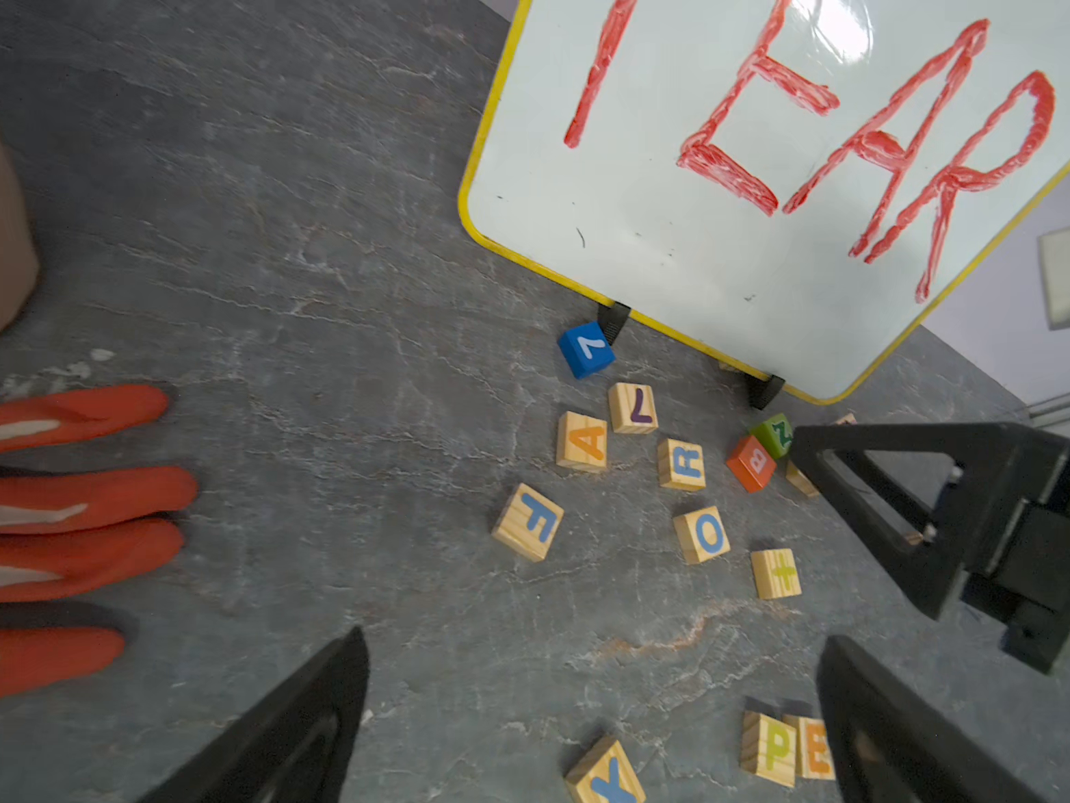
Query: Edge to edge, how wide is the block located at 529,520?
Result: 0.031 m
Query: Say the depth of the blue cube.
Result: 0.321 m
Query: Who's closer to the camera, the glove or the whiteboard?
Result: the glove
Query: So how far away from us is the block located at 529,520 in this picture?
Result: 0.260 m
